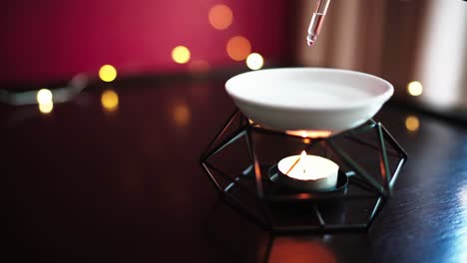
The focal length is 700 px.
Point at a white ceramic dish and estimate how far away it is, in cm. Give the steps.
Pixel: (309, 98)
Opposite edges: (228, 92), (385, 100)
Apparent span = sqrt((385 - 228)^2 + (100 - 92)^2) = 157 px
True span: about 9.4 cm
Depth = focal length * true span / apparent span = 700 * 9.4 / 157 = 41.9 cm
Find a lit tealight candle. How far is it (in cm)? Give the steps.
Pixel: (308, 172)
Opposite edges: (277, 167), (336, 176)
Apparent span = sqrt((336 - 277)^2 + (176 - 167)^2) = 60 px
True span: about 3.7 cm
Depth = focal length * true span / apparent span = 700 * 3.7 / 60 = 43.2 cm
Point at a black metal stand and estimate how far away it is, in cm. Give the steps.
Pixel: (303, 203)
Opposite edges: (210, 177), (393, 183)
Apparent span = sqrt((393 - 210)^2 + (183 - 177)^2) = 183 px
True span: about 11.5 cm
Depth = focal length * true span / apparent span = 700 * 11.5 / 183 = 44.0 cm
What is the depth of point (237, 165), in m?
0.528
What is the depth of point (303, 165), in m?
0.445
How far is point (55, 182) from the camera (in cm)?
50.4
